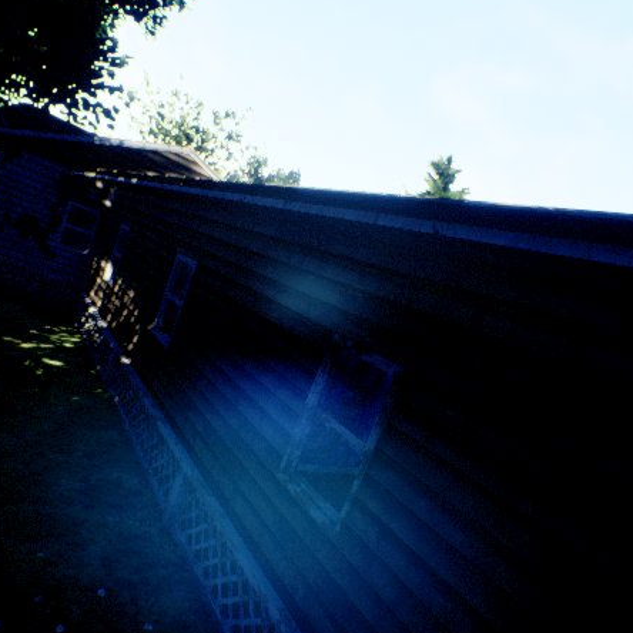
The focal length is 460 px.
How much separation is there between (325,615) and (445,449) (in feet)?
5.93

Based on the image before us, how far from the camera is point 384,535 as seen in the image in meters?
3.45

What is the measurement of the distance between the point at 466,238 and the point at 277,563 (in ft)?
12.0

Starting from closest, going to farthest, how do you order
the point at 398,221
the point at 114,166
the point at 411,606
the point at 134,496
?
1. the point at 398,221
2. the point at 411,606
3. the point at 134,496
4. the point at 114,166

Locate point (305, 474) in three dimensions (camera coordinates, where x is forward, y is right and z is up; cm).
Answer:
(733, -18, -259)

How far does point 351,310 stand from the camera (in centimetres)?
441

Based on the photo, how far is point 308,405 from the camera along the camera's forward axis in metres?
4.52

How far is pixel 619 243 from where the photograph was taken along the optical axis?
1.59 m

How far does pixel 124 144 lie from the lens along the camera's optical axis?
49.3ft

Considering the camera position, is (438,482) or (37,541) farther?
(37,541)

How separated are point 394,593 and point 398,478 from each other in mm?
820

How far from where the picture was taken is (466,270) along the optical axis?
3529mm

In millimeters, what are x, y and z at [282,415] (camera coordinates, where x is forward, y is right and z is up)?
(4809, -359, -1062)

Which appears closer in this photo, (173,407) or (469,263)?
(469,263)

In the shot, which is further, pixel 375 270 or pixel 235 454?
pixel 235 454

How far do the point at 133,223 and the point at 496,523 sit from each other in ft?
36.3

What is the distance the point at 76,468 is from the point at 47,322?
817 centimetres

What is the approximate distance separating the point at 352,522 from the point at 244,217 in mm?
4551

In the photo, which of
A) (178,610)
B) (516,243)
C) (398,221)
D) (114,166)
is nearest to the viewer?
(516,243)

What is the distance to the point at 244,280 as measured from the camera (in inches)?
245

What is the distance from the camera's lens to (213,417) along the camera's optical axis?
5966mm

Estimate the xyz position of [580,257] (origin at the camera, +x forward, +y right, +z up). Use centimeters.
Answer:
(168, 95, 21)

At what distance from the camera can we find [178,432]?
6641 millimetres
